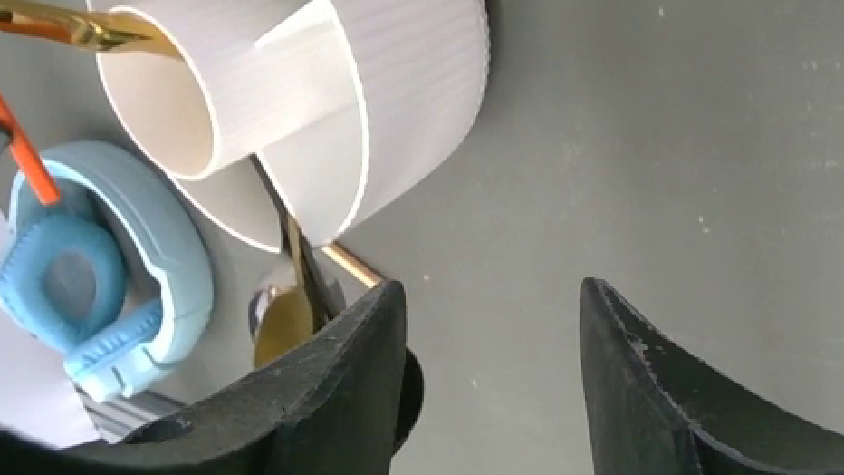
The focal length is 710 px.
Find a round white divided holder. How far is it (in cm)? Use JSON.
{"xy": [383, 0], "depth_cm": 22.5}
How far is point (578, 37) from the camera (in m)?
0.278
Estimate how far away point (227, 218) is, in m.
0.302
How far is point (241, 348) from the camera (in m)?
0.567
